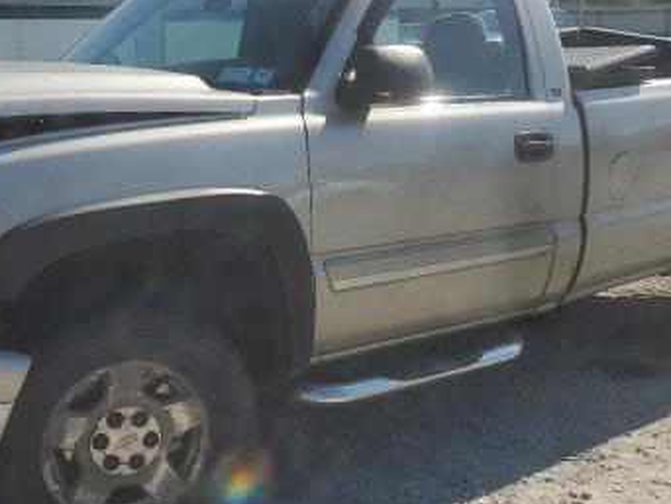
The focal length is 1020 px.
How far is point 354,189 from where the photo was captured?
10.9ft

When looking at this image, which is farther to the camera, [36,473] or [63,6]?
[63,6]

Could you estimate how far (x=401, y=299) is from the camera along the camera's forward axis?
11.8 ft

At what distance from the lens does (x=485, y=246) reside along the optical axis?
383 centimetres

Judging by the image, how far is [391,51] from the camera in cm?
325

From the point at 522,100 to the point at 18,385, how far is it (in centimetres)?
230

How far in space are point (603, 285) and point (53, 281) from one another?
264 cm

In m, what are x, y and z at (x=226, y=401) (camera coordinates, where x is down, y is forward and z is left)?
(0.45, 3.08, 0.33)

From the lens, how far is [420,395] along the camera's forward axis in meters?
4.63

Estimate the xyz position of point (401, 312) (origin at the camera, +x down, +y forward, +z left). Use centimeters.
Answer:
(21, 362, -23)

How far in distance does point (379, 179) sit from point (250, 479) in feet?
3.63

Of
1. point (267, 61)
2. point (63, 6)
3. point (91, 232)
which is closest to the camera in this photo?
point (91, 232)

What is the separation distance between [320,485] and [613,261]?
169 cm

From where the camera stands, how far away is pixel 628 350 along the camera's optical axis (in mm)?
5332

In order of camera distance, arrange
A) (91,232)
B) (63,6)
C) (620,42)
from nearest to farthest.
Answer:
(91,232)
(620,42)
(63,6)

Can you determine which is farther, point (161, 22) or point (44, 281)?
point (161, 22)

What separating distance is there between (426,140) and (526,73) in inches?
31.0

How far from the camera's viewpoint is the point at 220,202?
9.68ft

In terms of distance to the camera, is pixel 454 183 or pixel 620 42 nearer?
pixel 454 183

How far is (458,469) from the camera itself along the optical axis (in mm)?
3831

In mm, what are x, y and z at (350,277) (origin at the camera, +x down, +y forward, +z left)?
(84, 3378, -47)

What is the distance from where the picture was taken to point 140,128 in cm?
288

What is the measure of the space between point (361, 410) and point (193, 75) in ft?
5.58
